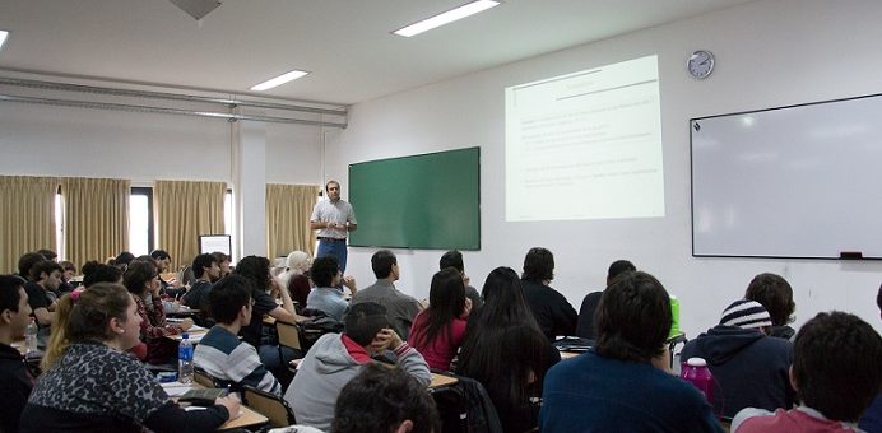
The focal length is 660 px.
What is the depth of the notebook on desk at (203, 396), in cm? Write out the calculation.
Edge pixels: (179, 396), (224, 396)
True span ≈ 18.6 cm
Apparent span = 224 - 179 = 45 px
Depth = focal length × true span / apparent span = 660 × 18.6 / 45 = 272.8 cm
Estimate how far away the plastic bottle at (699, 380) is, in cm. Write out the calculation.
Edge pixels: (682, 364), (714, 395)
True span ≈ 18.0 cm
Apparent span = √((714 - 682)² + (395 - 364)²) = 45 px
Depth = focal length × true span / apparent span = 660 × 18.0 / 45 = 264.0 cm
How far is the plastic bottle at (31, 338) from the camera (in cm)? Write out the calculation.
Edge pixels: (31, 318), (31, 353)
True span ≈ 22.8 cm
Apparent span = 353 - 318 = 35 px
Depth = focal length × true span / apparent span = 660 × 22.8 / 35 = 429.9 cm
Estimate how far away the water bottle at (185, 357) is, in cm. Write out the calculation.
Edge pixels: (186, 332), (185, 383)
True span ≈ 26.8 cm
Apparent span = √((186 - 185)² + (383 - 332)²) = 51 px
Depth = focal length × true span / apparent span = 660 × 26.8 / 51 = 346.8 cm
